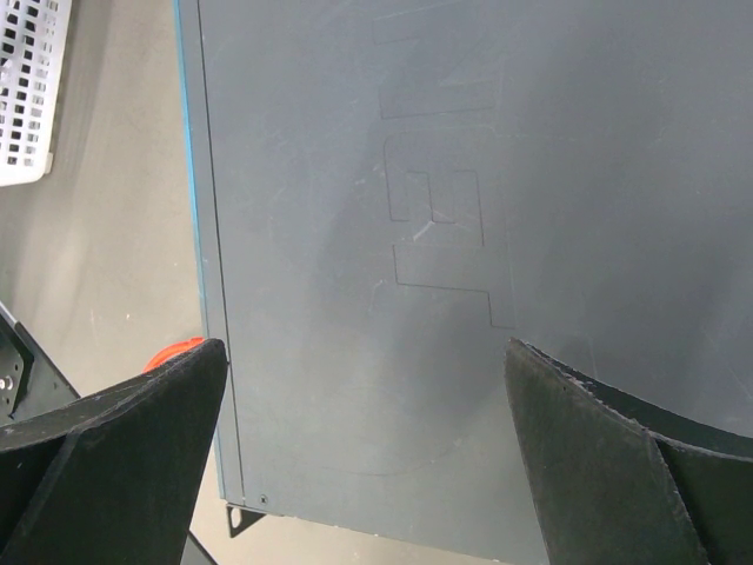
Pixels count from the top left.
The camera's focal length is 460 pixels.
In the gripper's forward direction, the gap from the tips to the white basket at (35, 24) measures 12 inches.
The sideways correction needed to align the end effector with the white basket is 10 inches to the left.
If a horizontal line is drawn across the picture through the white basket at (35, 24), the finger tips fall below it.
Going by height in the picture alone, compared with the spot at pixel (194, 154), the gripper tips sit lower.
